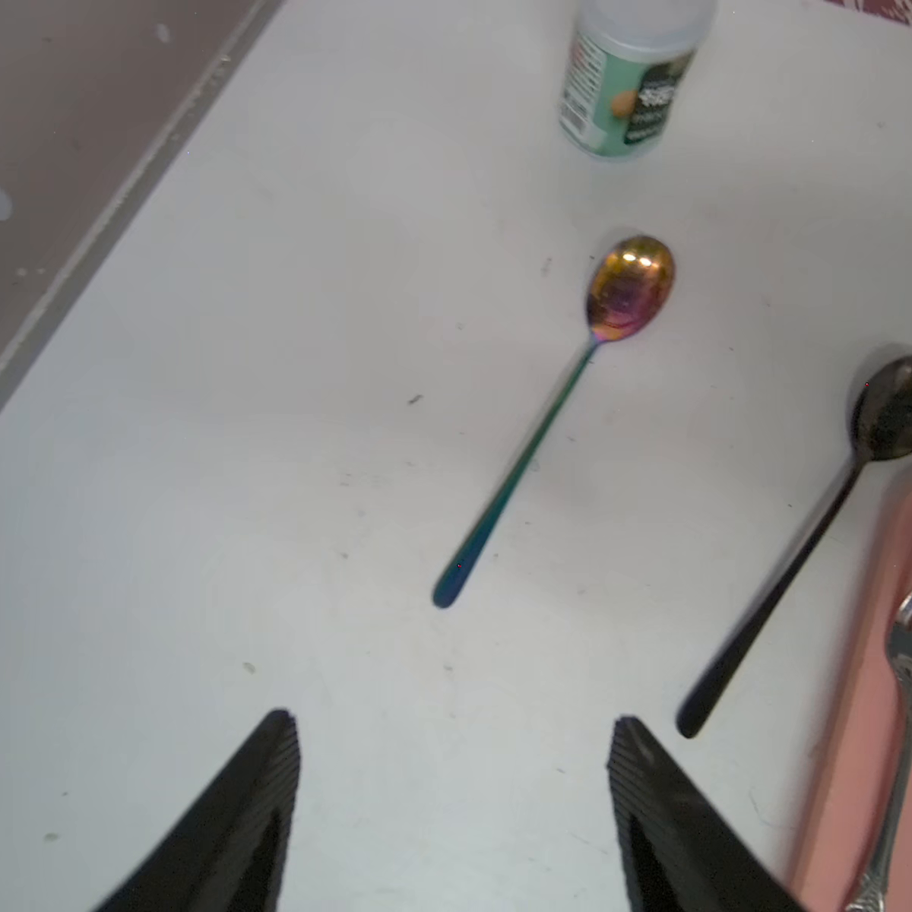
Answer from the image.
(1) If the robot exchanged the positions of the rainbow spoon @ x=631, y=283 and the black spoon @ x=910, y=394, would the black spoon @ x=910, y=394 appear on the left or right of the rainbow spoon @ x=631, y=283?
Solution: Left.
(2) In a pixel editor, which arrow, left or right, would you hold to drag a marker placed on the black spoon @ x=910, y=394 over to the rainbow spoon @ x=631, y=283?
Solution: Left.
